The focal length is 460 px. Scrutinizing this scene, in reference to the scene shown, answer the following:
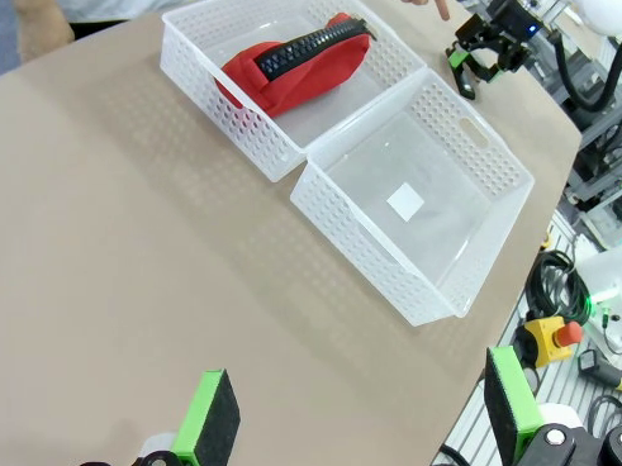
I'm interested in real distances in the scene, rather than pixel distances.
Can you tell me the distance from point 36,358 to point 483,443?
604 millimetres

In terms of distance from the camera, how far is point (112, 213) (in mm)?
391

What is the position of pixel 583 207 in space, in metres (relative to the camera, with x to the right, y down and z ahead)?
(1.700, -0.170, 2.524)

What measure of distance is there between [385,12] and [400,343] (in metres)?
0.602

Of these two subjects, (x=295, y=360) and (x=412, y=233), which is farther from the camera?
(x=412, y=233)

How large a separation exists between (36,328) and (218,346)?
15.6 centimetres

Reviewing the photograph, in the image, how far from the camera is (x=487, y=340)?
514 mm

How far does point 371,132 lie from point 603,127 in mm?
2224

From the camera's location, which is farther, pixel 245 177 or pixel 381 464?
pixel 245 177

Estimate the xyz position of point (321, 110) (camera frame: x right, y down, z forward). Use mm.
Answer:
(13, -153, 563)

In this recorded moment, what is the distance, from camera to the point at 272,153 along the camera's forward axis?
0.447m

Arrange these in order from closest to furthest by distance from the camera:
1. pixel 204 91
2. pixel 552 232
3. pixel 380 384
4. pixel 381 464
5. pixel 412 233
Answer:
1. pixel 381 464
2. pixel 380 384
3. pixel 204 91
4. pixel 412 233
5. pixel 552 232

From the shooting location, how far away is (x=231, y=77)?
448 millimetres

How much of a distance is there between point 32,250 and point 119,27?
0.303 m

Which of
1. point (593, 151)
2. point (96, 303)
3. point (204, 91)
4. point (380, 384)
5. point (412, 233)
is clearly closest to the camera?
point (96, 303)

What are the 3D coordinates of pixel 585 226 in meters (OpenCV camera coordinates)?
(1.704, -0.051, 2.502)

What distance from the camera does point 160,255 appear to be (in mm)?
395

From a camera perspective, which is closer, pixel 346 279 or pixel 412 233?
pixel 346 279

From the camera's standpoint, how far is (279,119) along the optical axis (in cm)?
52.5

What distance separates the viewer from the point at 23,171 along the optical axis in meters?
0.368

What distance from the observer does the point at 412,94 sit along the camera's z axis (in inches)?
23.91

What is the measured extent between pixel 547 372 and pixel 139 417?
69.7 centimetres

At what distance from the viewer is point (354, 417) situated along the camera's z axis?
402 millimetres
